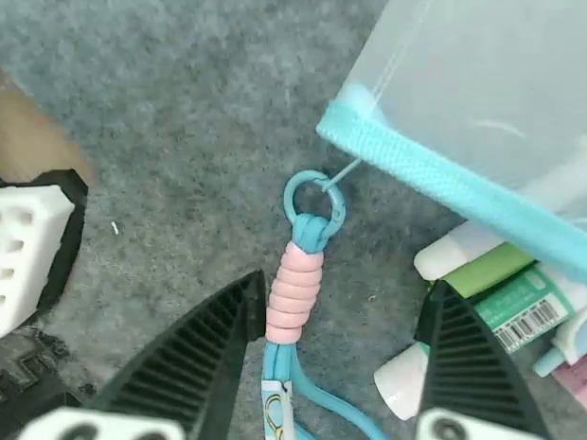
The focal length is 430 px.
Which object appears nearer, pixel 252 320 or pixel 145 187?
pixel 252 320

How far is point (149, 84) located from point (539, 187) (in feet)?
0.426

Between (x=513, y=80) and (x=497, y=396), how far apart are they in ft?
0.313

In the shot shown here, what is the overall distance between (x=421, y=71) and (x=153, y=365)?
0.111m

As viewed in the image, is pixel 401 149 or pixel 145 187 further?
pixel 145 187

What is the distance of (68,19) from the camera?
13.1 cm

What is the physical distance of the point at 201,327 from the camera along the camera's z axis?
10.5 centimetres

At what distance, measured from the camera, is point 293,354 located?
0.154m

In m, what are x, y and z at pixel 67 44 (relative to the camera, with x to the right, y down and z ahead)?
(-0.069, -0.054, 0.133)

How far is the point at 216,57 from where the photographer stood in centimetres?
13.3

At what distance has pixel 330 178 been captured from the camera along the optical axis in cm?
14.2

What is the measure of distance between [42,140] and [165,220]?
0.151ft

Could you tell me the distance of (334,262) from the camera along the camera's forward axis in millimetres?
151

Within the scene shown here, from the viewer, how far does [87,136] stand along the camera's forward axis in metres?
0.141

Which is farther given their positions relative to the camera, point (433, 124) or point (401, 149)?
point (433, 124)

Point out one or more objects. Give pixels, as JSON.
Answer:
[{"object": "turquoise ring", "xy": [313, 196]}]

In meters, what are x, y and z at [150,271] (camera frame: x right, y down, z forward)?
(-0.052, 0.018, 0.155)

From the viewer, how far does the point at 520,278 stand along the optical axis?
0.141 meters
